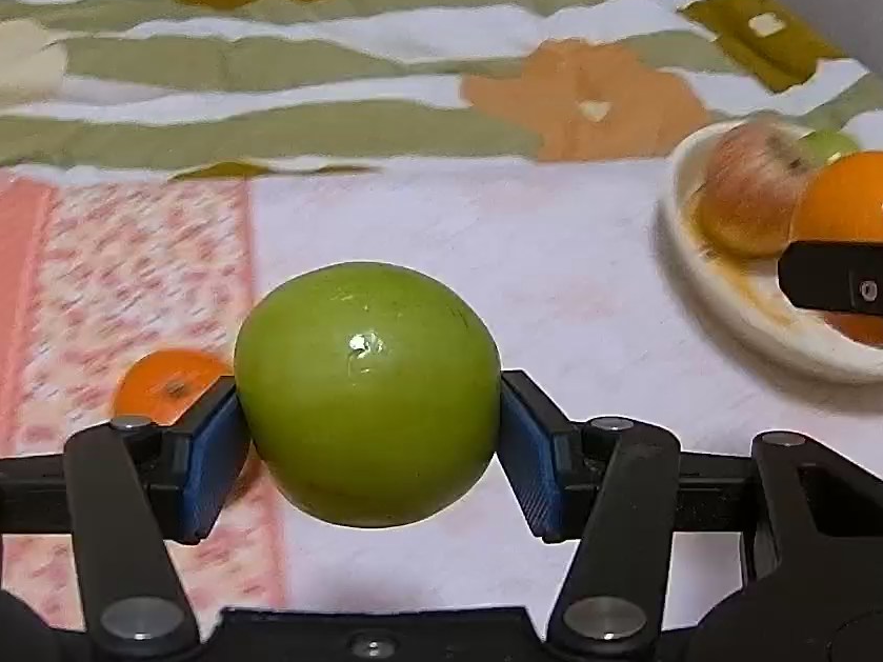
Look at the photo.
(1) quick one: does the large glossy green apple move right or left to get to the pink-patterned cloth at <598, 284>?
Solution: Right
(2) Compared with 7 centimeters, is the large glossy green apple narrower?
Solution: Yes
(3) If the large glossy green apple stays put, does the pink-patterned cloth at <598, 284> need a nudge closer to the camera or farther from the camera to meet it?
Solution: Closer
